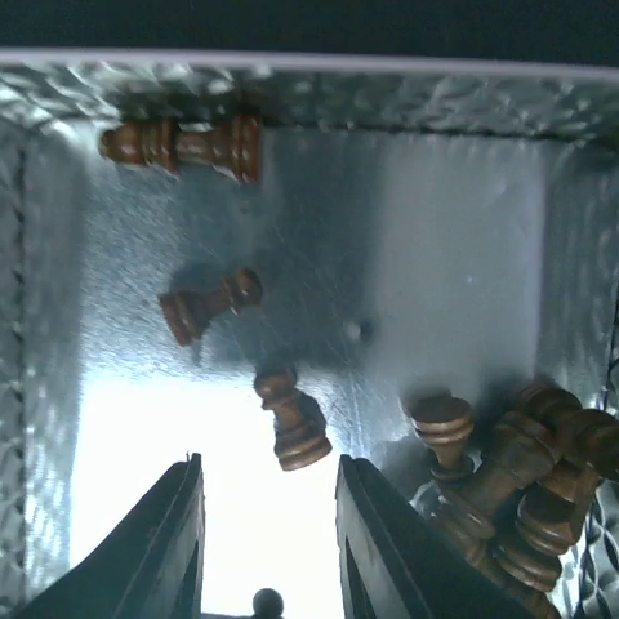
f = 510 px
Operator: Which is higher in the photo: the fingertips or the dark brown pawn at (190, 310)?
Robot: the dark brown pawn at (190, 310)
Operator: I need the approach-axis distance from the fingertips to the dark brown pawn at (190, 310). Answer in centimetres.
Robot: 5
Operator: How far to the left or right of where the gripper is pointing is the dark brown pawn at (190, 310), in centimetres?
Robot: left 2
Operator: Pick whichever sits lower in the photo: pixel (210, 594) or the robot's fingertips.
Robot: pixel (210, 594)
